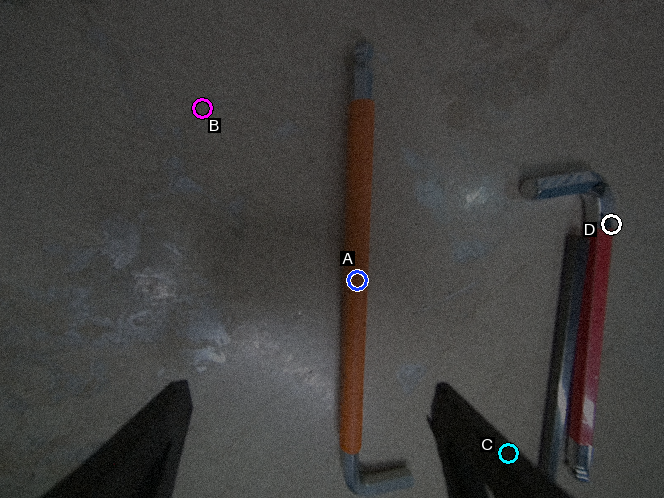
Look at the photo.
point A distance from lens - 129 mm.
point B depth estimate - 108 mm.
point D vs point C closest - Point C.
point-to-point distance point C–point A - 73 mm.
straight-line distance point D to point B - 208 mm.
